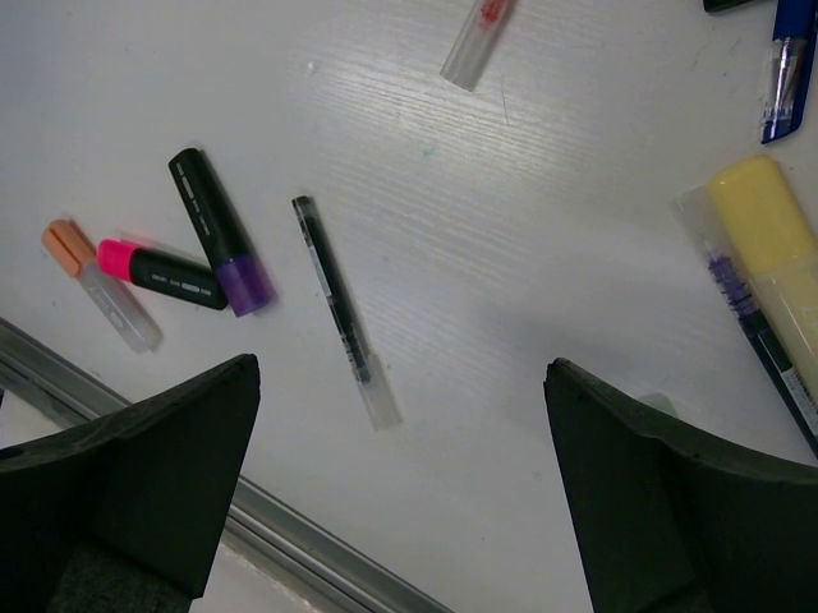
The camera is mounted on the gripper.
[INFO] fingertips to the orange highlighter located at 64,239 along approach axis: 184 millimetres.
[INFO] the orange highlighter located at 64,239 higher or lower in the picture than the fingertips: Higher.
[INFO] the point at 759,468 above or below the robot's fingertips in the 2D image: Below.
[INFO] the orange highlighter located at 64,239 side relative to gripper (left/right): Left.
